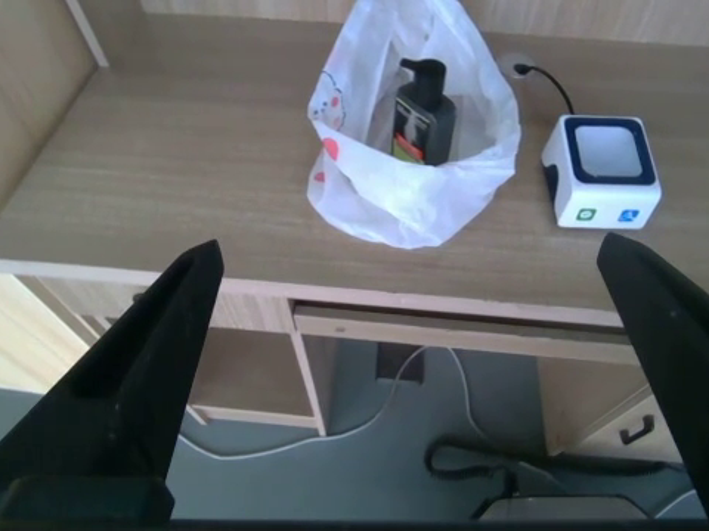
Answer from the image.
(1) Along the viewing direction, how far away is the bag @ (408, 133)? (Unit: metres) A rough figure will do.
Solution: The depth is 0.50m.
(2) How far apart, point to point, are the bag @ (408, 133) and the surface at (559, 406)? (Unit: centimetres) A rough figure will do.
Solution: I get 72cm.
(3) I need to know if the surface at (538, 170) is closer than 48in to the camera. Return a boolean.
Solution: true
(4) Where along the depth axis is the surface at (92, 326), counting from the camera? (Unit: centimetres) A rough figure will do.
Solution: Looks like 75cm.
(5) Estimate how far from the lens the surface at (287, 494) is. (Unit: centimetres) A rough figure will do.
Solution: It's about 98cm away.
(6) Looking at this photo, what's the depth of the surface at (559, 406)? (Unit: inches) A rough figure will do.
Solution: Around 39in.
